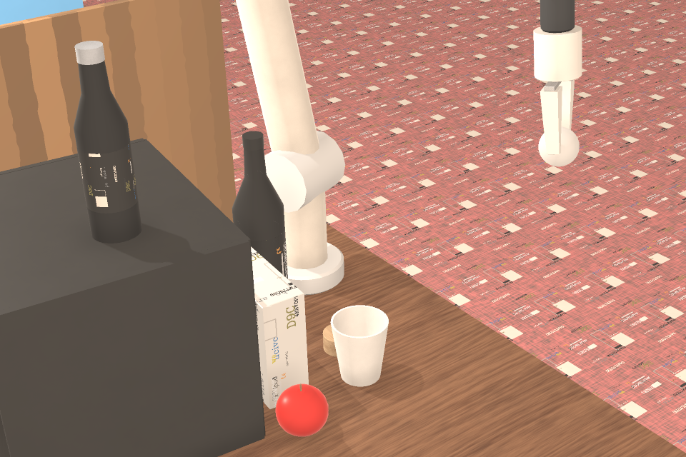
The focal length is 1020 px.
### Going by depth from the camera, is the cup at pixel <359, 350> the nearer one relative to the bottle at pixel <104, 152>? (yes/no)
no

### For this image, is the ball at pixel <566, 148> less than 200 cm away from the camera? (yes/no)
yes

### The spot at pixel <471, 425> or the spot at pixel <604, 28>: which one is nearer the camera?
spot at pixel <471, 425>

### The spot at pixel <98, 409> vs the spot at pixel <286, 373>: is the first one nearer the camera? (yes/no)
yes

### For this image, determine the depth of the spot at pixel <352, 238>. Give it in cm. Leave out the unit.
307

